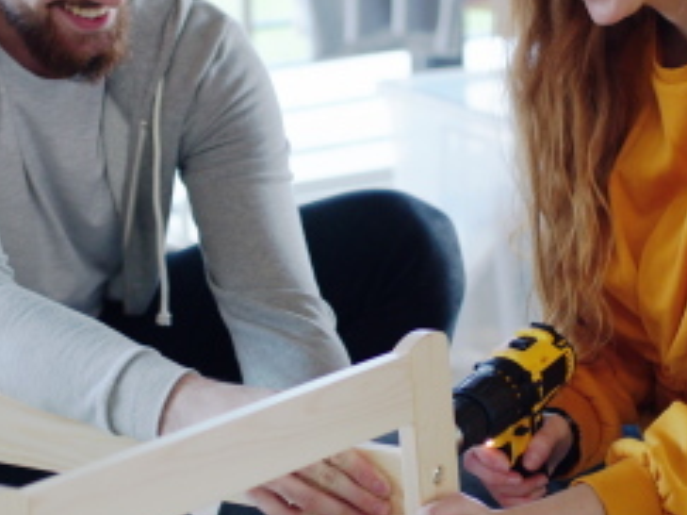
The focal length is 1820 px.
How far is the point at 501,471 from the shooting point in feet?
4.35

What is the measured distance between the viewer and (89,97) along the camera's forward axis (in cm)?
159

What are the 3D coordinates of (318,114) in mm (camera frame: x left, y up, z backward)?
(41, 231, -2945)

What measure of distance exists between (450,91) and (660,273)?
116 cm

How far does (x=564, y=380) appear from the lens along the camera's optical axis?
1.37 metres

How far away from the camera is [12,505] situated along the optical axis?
34.7 inches

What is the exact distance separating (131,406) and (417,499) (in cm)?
25

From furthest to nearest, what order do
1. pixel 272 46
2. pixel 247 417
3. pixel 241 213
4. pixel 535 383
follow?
pixel 272 46, pixel 241 213, pixel 535 383, pixel 247 417

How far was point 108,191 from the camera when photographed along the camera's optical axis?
162 centimetres

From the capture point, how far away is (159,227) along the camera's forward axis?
5.28ft

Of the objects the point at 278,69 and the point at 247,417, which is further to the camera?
the point at 278,69

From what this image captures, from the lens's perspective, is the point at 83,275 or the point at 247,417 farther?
the point at 83,275

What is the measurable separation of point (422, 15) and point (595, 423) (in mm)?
1368

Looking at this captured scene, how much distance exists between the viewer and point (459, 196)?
8.30 ft

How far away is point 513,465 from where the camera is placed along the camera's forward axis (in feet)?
4.40

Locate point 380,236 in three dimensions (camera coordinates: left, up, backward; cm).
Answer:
(-4, 2, -176)

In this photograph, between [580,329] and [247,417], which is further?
[580,329]

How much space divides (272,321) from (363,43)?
1.20m

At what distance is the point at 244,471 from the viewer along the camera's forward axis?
1.04 m

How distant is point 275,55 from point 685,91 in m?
1.57

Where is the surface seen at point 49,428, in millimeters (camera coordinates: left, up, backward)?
(201, -117, -1256)

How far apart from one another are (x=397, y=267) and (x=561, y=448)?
42cm

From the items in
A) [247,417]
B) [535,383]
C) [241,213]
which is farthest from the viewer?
[241,213]
